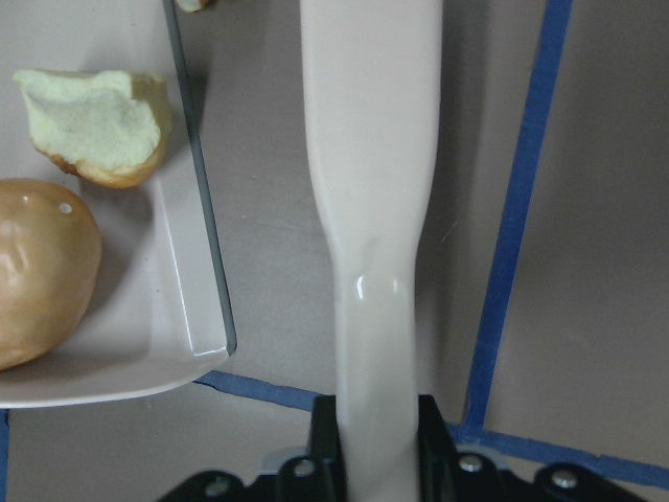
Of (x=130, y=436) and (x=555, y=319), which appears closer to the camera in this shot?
(x=555, y=319)

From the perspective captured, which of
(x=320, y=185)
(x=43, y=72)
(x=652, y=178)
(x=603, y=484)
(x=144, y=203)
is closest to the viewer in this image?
(x=603, y=484)

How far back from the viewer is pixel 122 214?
236 millimetres

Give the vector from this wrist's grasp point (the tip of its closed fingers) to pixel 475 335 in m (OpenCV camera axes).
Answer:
(0.050, -0.020, 0.058)

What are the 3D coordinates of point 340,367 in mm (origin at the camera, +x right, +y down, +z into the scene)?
(1, 32, 136)

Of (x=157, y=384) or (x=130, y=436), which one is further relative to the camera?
(x=130, y=436)

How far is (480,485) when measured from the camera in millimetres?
105

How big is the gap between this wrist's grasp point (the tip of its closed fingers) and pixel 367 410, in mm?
31

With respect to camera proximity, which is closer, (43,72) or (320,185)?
(320,185)

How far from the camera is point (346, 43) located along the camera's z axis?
131 mm

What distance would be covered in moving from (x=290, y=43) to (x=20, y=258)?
14.0cm

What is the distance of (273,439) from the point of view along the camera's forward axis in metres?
0.239

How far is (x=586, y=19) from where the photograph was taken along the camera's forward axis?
0.642 ft

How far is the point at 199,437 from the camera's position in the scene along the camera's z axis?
0.803 ft

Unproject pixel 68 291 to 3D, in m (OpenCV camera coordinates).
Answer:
(-0.108, 0.016, 0.196)

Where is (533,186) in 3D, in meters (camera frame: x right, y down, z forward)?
(0.084, -0.027, 0.206)

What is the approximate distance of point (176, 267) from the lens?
0.771 ft

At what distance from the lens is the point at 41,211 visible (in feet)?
0.600

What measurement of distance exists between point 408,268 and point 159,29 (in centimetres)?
17.0

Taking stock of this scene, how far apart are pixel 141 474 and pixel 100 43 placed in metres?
0.215

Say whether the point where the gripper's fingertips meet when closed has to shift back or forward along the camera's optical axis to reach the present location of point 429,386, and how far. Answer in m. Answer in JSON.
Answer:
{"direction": "forward", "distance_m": 0.064}

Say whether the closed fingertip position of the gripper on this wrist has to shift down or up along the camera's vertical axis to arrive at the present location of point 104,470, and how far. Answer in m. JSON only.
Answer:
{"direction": "down", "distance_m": 0.058}

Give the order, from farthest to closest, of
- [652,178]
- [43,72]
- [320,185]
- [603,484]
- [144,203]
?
[144,203]
[652,178]
[43,72]
[320,185]
[603,484]

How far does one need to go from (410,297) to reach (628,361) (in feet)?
0.439

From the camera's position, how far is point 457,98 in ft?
0.678

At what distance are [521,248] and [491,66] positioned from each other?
0.078 metres
